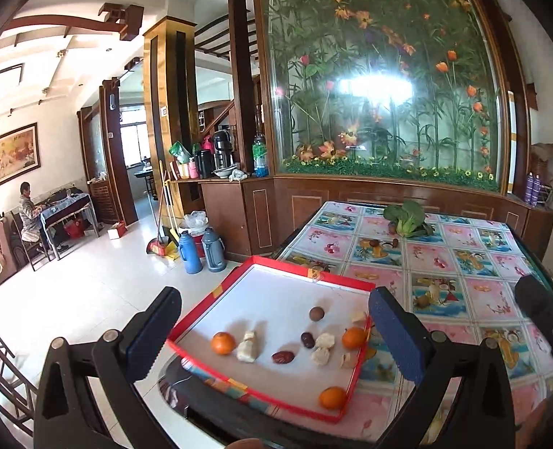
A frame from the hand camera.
more distant of the round brown fruit at <316, 313> / the red-rimmed tray at <363, 345>: the round brown fruit
the leafy green vegetable at <407, 217> vs the fruit-patterned cloth at <457, 277> depth delta: 18.2 centimeters
point <143, 130> camera range: 422.3 centimeters
